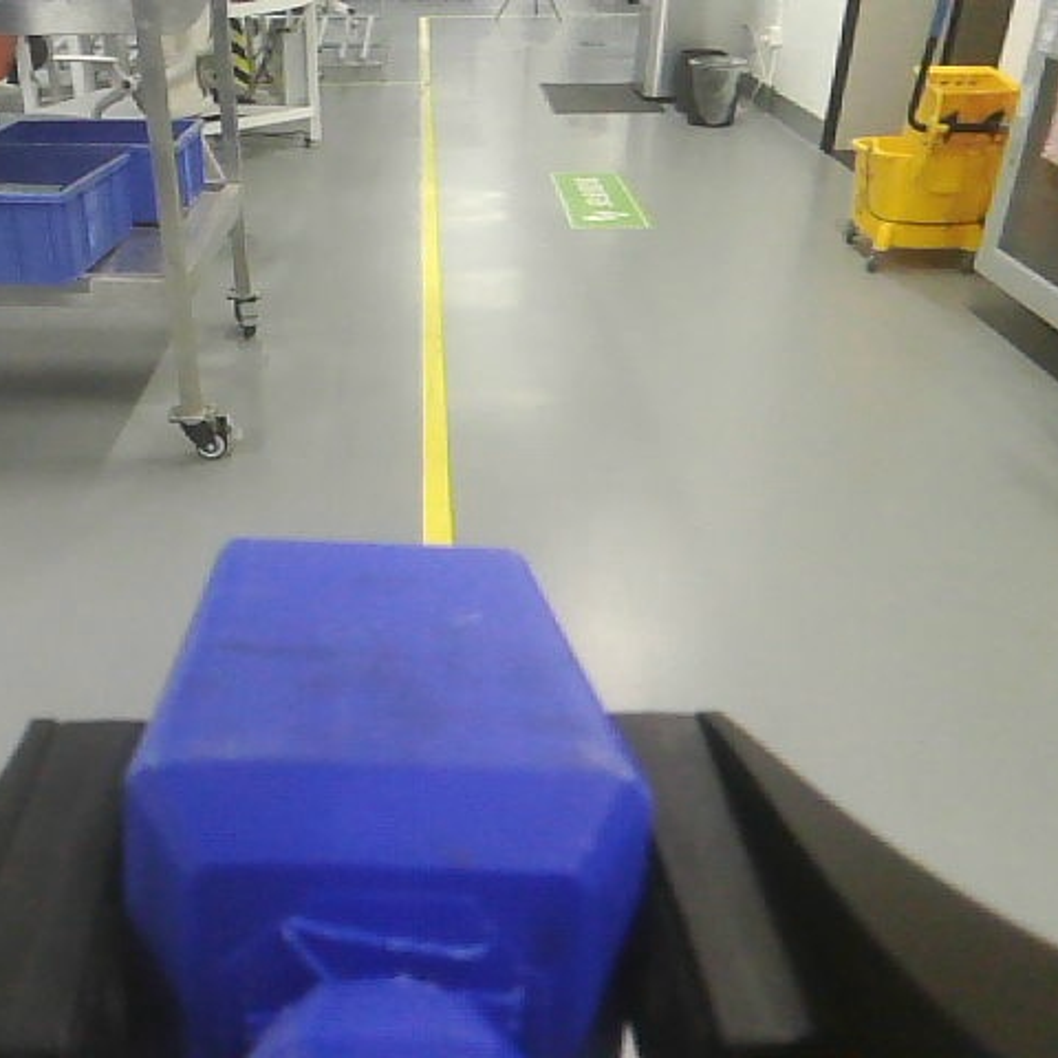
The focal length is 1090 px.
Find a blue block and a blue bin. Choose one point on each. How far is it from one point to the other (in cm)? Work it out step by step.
Blue block: pixel (384, 783), depth ≈ 8.2 cm
Blue bin: pixel (56, 210), depth ≈ 196.9 cm
Offset in the image plane ≈ 78.4 cm
Depth offset = 196.9 − 8.2 = 188.7 cm
Distance = √(offset in the image plane² + depth offset²) = √(78.4² + 188.7²) = 204.3 cm
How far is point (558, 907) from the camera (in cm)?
7.8
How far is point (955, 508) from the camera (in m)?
2.060
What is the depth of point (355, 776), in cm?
8.2
